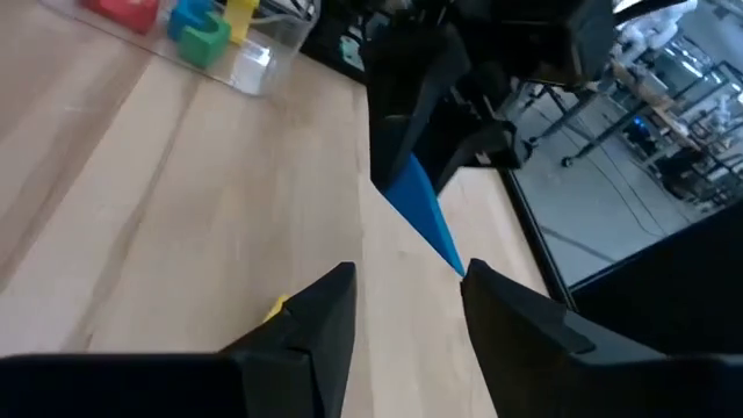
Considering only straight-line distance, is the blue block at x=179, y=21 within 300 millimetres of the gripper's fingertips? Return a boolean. False
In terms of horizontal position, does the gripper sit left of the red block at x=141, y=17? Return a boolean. False
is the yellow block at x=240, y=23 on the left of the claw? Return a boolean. True
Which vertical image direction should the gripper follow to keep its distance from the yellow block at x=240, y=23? down
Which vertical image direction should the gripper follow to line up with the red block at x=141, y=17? up
